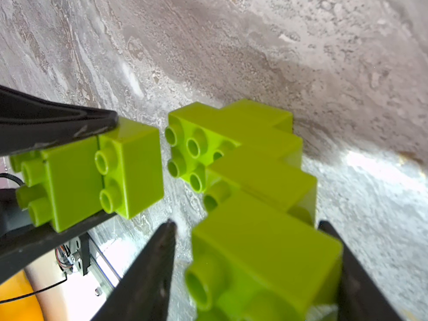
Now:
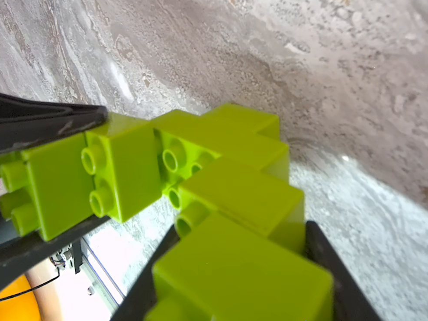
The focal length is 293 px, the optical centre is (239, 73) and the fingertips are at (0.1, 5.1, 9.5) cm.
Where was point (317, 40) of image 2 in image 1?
[306, 30]
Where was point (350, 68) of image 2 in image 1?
[334, 52]
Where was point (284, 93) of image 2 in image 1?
[279, 79]
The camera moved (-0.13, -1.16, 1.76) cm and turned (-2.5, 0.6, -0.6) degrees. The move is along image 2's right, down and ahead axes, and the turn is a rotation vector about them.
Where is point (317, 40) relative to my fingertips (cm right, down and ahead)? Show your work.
Same point in image 1: (306, 30)
Lens distortion: small
Corrected for the turn = (306, 30) rotated by (2.5, -0.6, 0.6) degrees = (304, 18)
Disparity in y = 18 - 40 = -22 px
Pixels from centre = 18 - 73 = -55 px
Depth = (focal length * move down - pixels from centre * move ahead) / disparity = (293 * (-1.16) - (-55) * 1.76) / (-22) = (-339.88 - (-96.8)) / (-22) = -243.08 / (-22) = 11.0 cm
Right of the camera = (x - centre x) * depth / focal length = (317 - 239) * 11.0 / 293 = 2.9 cm
Down from the camera = (y - centre y) * depth / focal length = (40 - 73) * 11.0 / 293 = -1.2 cm
Offset = (right, down, depth) - fingertips = (2.9, -1.2, 11.0) - (0.1, 5.1, 9.5) = (2.8, -6.3, 1.5) cm
Would closing now pinch that exact spot? no
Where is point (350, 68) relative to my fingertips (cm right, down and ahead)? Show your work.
Same point in image 1: (334, 52)
Lens distortion: small
Corrected for the turn = (334, 52) rotated by (2.5, -0.6, 0.6) degrees = (331, 40)
Disparity in y = 40 - 68 = -28 px
Pixels from centre = 40 - 73 = -33 px
Depth = (focal length * move down - pixels from centre * move ahead) / disparity = (293 * (-1.16) - (-33) * 1.76) / (-28) = (-339.88 - (-58.08)) / (-28) = -281.8 / (-28) = 10.1 cm
Right of the camera = (x - centre x) * depth / focal length = (350 - 239) * 10.1 / 293 = 3.8 cm
Down from the camera = (y - centre y) * depth / focal length = (68 - 73) * 10.1 / 293 = -0.2 cm
Offset = (right, down, depth) - fingertips = (3.8, -0.2, 10.1) - (0.1, 5.1, 9.5) = (3.7, -5.3, 0.6) cm
Would closing now pinch that exact spot? no
